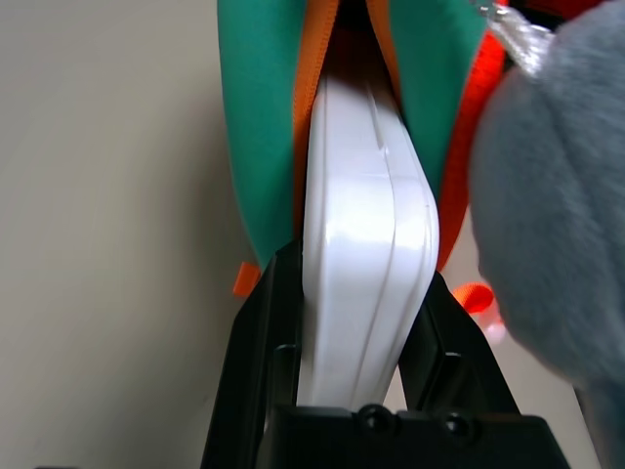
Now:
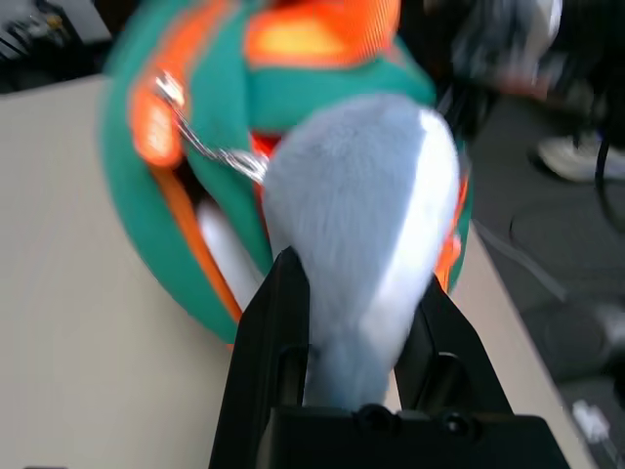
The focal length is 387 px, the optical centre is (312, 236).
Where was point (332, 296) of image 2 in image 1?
moved
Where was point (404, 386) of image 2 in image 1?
on the gripper
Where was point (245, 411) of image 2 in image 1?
on the gripper
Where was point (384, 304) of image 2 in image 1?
moved
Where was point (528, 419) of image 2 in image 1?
on the gripper
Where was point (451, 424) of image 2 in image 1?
on the gripper
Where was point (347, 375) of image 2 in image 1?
moved
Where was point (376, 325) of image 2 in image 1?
moved
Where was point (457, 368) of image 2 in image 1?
on the gripper
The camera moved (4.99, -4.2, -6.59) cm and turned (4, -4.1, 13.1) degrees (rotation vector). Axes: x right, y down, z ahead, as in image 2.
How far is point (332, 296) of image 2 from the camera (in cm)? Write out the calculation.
Same point in image 1: it moved, so can't triangulate
Depth by eye ≈ 9.9 cm
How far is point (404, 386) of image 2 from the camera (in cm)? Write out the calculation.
Same point in image 1: it moves with the camera, so can't triangulate
Depth by eye ≈ 9.6 cm
